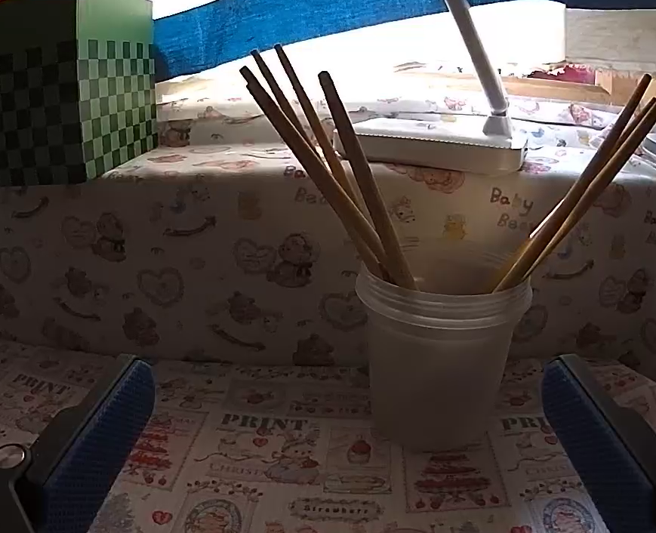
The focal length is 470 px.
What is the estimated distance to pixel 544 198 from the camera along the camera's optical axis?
0.282 metres

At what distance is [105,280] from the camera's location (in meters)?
0.317

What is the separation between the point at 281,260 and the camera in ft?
1.004

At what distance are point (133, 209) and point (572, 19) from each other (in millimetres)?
371

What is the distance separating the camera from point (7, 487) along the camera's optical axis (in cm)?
5.8

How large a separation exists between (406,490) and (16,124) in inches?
12.95

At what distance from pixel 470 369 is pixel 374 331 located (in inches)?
2.16

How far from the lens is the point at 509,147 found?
0.260 meters

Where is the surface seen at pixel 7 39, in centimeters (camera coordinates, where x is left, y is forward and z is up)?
(21.6, 22.6, 14.3)

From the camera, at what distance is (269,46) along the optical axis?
363mm

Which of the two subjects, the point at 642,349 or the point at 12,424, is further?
the point at 642,349

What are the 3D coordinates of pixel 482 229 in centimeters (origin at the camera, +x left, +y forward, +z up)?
(-10.1, 29.2, 2.4)

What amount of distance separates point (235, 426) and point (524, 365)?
0.700 feet

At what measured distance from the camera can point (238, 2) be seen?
34.9 cm

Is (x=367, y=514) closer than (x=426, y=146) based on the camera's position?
Yes

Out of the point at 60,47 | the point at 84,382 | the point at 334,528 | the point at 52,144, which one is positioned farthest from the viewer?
the point at 84,382

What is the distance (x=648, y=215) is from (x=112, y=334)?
1.375ft

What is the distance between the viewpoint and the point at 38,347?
33.6cm

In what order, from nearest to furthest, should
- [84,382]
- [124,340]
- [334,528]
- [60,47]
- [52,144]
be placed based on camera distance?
1. [334,528]
2. [60,47]
3. [52,144]
4. [84,382]
5. [124,340]

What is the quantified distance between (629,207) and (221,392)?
12.55 inches

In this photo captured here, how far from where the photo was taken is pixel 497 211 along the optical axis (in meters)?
0.286

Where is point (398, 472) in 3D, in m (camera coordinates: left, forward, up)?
(-0.037, 0.237, -0.115)

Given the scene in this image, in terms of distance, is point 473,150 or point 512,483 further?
point 473,150
